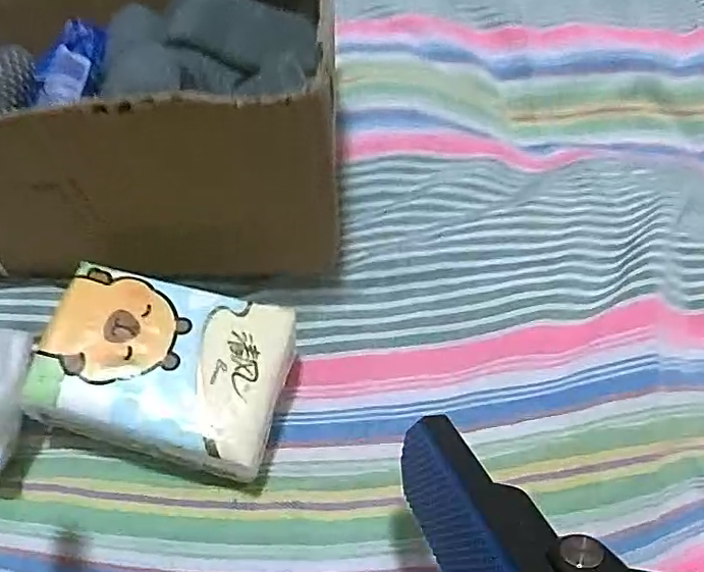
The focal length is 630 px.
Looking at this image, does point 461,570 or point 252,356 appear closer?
point 461,570

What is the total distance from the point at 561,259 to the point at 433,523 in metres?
0.121

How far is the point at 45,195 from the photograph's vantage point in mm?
156

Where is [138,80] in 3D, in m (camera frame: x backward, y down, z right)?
(-0.177, -0.064, -0.064)

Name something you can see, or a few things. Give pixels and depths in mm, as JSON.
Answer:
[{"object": "cardboard box", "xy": [108, 188], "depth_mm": 156}, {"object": "cartoon bear", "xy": [164, 371], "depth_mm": 148}, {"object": "blue packet", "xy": [67, 60], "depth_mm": 189}, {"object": "striped towel", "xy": [617, 239], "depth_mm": 208}]

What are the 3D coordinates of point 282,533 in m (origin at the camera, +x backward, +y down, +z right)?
(-0.150, 0.063, -0.015)

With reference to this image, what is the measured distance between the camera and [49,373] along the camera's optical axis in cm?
14.4

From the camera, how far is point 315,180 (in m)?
0.159

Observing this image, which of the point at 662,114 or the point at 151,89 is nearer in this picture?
the point at 151,89

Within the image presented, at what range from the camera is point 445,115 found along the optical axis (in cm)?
25.4

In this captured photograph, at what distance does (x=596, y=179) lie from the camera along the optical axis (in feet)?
0.757

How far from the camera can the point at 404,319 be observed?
19.1 cm

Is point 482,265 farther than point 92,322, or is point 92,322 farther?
point 482,265

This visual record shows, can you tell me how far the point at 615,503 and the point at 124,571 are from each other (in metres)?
0.131

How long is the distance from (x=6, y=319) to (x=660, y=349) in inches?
8.10

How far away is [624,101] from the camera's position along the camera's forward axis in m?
0.282

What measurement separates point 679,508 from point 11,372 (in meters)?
0.197

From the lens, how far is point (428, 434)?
0.113 meters
